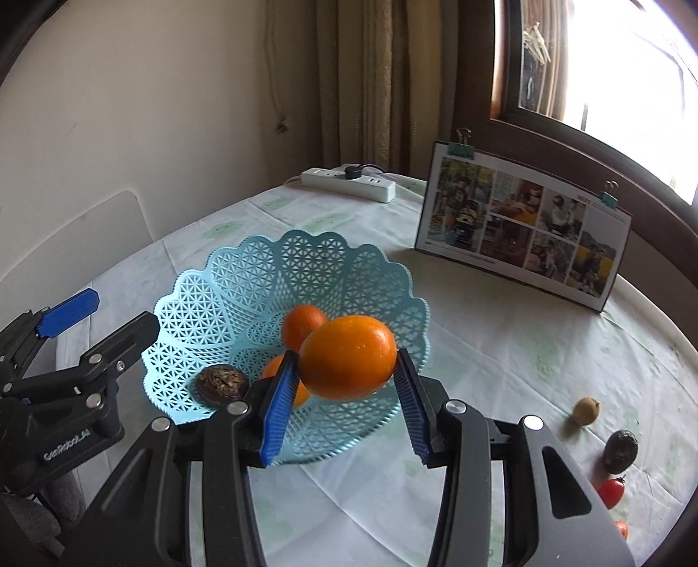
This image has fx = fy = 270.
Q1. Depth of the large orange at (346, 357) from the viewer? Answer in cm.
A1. 10.1 cm

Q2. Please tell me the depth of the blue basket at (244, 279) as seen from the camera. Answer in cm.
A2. 25.3 cm

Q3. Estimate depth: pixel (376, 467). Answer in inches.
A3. 5.8 in

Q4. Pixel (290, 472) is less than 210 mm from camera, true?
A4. Yes

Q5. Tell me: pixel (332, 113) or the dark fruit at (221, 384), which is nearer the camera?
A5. The dark fruit at (221, 384)

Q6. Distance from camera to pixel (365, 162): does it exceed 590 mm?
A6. Yes

